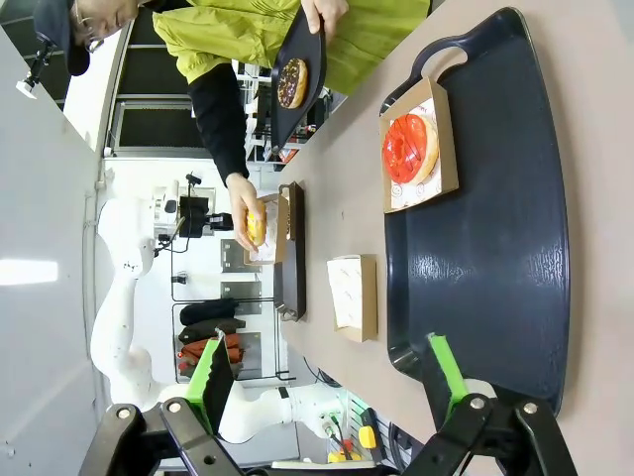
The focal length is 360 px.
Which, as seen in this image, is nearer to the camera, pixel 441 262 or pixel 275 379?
pixel 441 262

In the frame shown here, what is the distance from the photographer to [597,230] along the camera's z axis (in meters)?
0.22

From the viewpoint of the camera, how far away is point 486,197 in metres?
0.34

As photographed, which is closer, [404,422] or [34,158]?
[404,422]

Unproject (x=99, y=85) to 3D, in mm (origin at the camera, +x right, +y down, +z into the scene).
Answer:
(-2588, -1900, 3425)

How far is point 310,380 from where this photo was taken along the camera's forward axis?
3.52 metres

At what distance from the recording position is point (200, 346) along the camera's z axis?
377.0cm

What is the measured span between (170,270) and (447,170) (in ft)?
13.06

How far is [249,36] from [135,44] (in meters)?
4.56

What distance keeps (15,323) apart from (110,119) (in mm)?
2944

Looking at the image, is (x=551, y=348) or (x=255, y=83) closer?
(x=551, y=348)

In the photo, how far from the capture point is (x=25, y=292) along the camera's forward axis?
194.5 centimetres

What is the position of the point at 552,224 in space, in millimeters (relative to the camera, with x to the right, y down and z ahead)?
(204, -19, 266)

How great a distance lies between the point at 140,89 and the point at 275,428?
4617 millimetres

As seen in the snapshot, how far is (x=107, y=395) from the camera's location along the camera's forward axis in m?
3.45

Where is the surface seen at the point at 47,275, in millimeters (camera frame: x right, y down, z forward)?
(-2203, 237, 2343)

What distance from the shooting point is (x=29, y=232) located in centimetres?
202.3

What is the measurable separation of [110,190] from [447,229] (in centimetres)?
423.3

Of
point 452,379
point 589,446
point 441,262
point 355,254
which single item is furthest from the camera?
point 355,254

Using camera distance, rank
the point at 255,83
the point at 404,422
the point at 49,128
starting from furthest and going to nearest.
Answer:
the point at 255,83
the point at 49,128
the point at 404,422

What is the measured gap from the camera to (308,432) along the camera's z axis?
12.103 feet

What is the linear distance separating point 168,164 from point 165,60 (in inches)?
58.63

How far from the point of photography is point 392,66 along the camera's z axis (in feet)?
1.71
